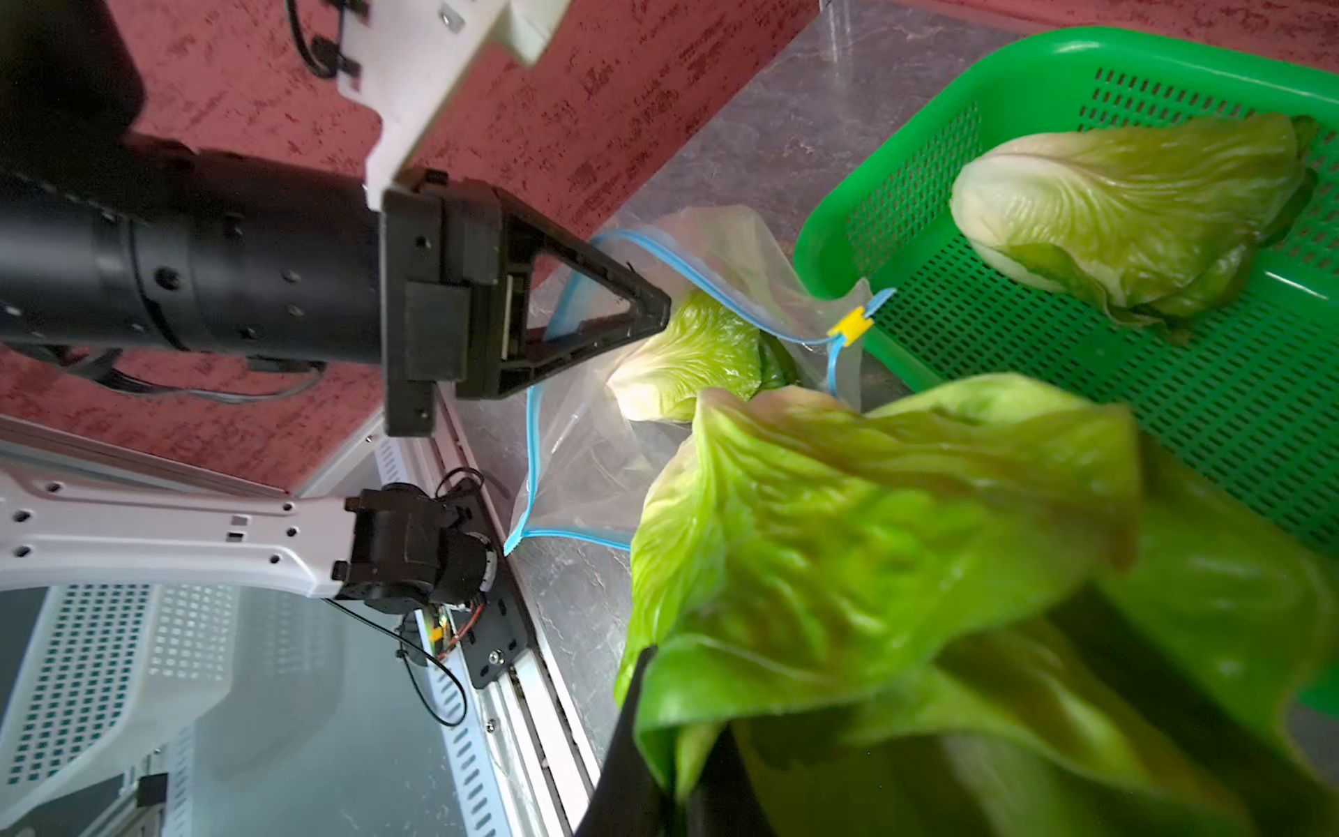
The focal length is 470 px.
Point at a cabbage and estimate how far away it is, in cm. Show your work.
Position in the image: (1132, 219)
Edges: (1129, 127), (1148, 324)
Span in the image = √((1148 - 1129)² + (324 - 127)²) = 198 px
Physical span ≈ 12.0 cm
Depth = focal length · physical span / span in the image = 470 · 12.0 / 198 = 28.5 cm
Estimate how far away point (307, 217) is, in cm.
13.2
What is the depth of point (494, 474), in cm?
53.5
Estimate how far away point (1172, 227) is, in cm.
26.2
